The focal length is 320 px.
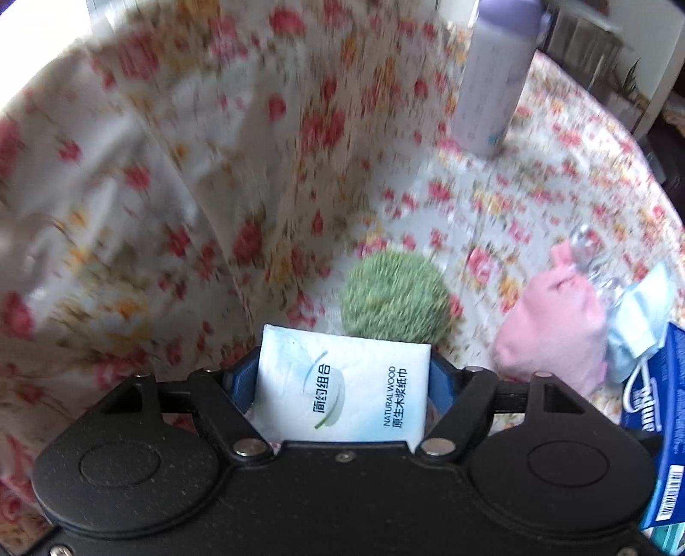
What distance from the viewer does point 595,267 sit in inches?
6.99

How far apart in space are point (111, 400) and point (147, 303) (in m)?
0.05

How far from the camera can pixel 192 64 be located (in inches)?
4.32

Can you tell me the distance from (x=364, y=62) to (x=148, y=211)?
20.5cm

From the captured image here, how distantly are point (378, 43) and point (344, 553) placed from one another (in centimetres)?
31.2

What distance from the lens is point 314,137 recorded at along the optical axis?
0.635 feet

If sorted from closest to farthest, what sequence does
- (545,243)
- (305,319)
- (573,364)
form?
(573,364) → (305,319) → (545,243)

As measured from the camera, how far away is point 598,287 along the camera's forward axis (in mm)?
172

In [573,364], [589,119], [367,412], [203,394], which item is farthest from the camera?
[589,119]

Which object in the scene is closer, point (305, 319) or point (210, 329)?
point (210, 329)

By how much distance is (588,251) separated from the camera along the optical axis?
0.17m

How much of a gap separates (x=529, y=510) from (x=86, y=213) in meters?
0.15

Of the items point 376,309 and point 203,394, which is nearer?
point 203,394

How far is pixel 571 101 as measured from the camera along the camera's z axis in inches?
16.69

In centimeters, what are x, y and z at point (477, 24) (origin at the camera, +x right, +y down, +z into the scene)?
(12.3, -23.5, 20.6)

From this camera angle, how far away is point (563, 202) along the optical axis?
11.06 inches

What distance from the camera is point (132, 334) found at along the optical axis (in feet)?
0.36

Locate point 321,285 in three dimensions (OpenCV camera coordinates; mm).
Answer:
(-16, 5, 227)

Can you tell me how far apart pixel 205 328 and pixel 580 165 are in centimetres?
45.4

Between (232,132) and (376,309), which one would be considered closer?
(232,132)

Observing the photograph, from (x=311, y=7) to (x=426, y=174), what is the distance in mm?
187

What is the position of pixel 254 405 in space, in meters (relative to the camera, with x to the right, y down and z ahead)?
(-0.037, 0.052, 0.120)

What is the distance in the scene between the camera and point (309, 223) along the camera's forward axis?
9.04 inches
